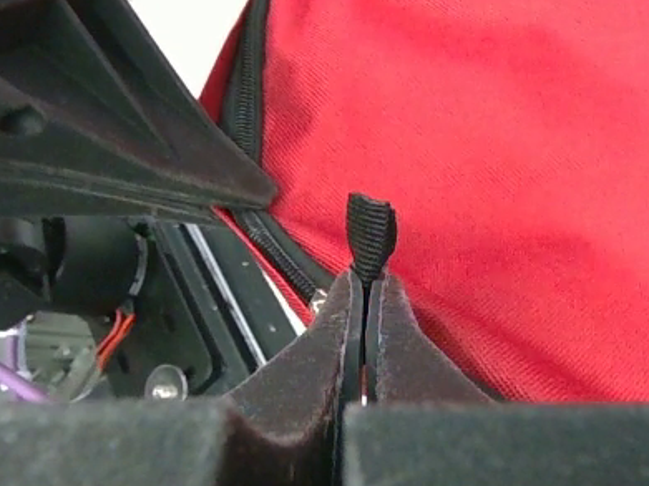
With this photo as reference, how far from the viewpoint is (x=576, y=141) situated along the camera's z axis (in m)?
0.182

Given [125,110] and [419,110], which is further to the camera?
[419,110]

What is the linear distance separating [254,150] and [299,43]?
4.3cm

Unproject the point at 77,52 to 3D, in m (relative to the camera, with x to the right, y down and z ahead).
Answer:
(-0.064, -0.050, 0.175)

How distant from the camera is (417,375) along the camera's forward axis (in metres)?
0.089

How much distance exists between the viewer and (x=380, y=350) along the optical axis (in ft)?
0.327

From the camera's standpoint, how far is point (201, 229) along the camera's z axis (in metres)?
0.418

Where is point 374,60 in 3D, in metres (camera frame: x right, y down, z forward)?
(0.017, -0.062, 0.219)

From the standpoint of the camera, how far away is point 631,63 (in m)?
0.183

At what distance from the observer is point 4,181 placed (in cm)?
15.7

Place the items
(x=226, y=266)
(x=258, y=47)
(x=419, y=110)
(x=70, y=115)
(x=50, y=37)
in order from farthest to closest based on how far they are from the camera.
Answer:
(x=226, y=266) > (x=258, y=47) > (x=419, y=110) > (x=50, y=37) > (x=70, y=115)

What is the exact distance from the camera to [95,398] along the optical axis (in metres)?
0.410

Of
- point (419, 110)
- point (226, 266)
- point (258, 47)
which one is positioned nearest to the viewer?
point (419, 110)

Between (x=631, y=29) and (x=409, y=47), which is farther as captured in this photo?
(x=409, y=47)

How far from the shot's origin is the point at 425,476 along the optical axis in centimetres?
3.2

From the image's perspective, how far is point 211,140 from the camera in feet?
0.659

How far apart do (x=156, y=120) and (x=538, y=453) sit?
0.568 ft

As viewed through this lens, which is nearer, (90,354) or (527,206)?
(527,206)

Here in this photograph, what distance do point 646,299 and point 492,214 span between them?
48mm

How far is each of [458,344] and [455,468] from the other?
148 millimetres

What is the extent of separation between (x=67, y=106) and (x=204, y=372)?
8.94 inches

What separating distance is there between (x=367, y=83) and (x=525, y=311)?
0.306ft

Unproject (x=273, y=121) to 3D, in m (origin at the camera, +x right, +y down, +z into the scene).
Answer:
(-0.017, -0.042, 0.228)
